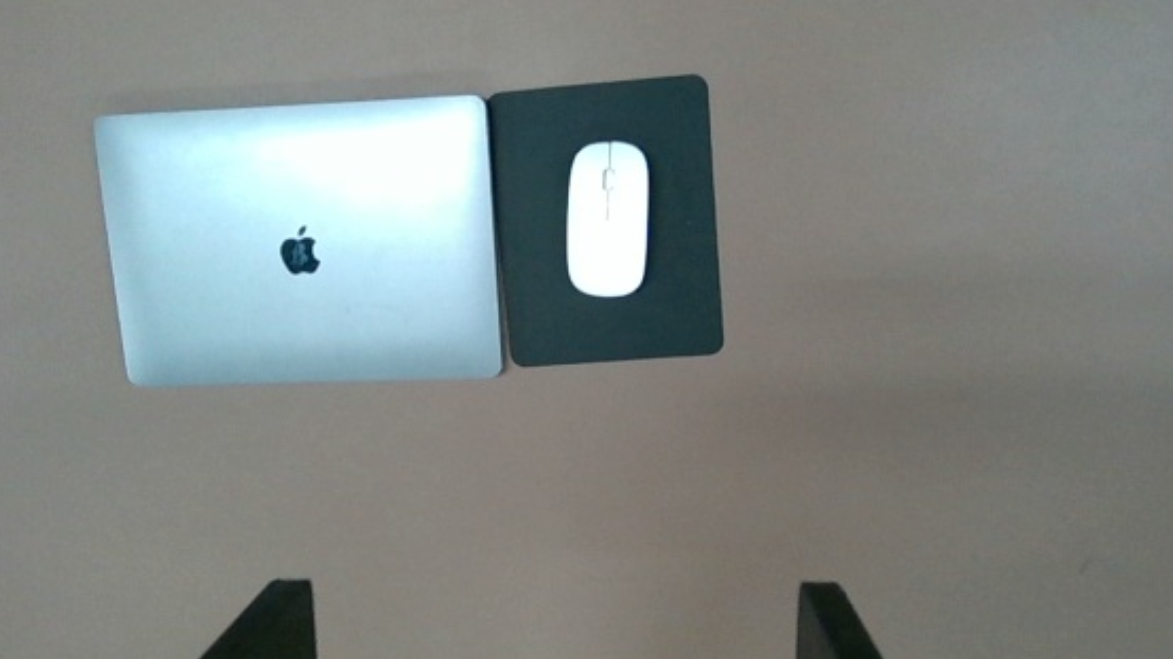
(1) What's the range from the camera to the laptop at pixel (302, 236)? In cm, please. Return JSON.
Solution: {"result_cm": 62.3}
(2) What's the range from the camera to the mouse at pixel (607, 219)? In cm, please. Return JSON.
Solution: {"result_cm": 59.8}
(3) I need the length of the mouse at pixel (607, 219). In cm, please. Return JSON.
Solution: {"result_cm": 11.3}
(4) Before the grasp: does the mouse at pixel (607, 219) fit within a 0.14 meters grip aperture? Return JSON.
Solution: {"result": true}
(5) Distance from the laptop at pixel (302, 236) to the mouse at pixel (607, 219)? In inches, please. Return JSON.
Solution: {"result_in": 9.2}
